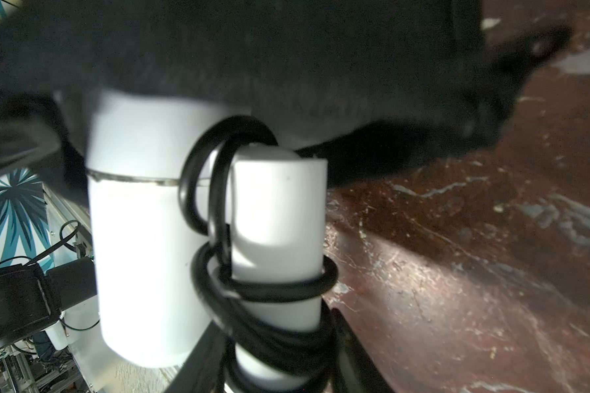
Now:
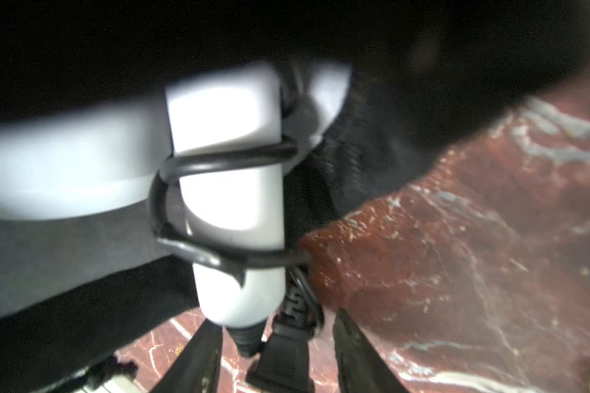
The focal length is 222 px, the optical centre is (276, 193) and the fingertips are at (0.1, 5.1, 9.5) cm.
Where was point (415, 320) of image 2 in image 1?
[483, 363]
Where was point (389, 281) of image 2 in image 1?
[456, 328]
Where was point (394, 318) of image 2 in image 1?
[463, 358]
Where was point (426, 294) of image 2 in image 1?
[492, 343]
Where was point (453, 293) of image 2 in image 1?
[517, 345]
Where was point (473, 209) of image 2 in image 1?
[530, 280]
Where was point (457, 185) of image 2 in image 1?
[512, 259]
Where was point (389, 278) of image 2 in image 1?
[456, 325]
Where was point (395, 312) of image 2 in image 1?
[463, 354]
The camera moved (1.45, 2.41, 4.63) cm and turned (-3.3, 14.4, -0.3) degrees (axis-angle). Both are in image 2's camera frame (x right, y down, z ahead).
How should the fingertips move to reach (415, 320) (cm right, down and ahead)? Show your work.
Same point in image 1: (483, 363)
Lens distortion: small
Corrected for the turn = (483, 363) rotated by (3.3, -14.4, 0.3) degrees = (391, 319)
Shift in x = 391 - 415 = -24 px
Pixels from centre = 391 - 276 = 115 px
Depth = (focal length · move right - pixels from centre · move ahead) / shift = (222 · 1.45 - 115 · 4.63) / (-24) = (321.9 - 532.45) / (-24) = -210.55 / (-24) = 8.8 cm
Right of the camera ≈ 5.5 cm
Down from the camera ≈ 4.7 cm
Offset = (right, down, depth) - fingertips = (5.5, 4.7, 8.8) - (0.1, 5.1, 9.5) = (5.4, -0.4, -0.7) cm
Between the fingers? no
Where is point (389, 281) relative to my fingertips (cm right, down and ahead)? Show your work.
Same point in image 1: (456, 328)
Lens distortion: small
Corrected for the turn = (456, 328) rotated by (3.3, -14.4, 0.3) degrees = (374, 294)
Shift in x = 374 - 389 = -15 px
Pixels from centre = 374 - 276 = 98 px
Depth = (focal length · move right - pixels from centre · move ahead) / shift = (222 · 1.45 - 98 · 4.63) / (-15) = (321.9 - 453.74) / (-15) = -131.84 / (-15) = 8.8 cm
Right of the camera ≈ 4.5 cm
Down from the camera ≈ 3.3 cm
Offset = (right, down, depth) - fingertips = (4.5, 3.3, 8.8) - (0.1, 5.1, 9.5) = (4.4, -1.8, -0.7) cm
Between the fingers? no
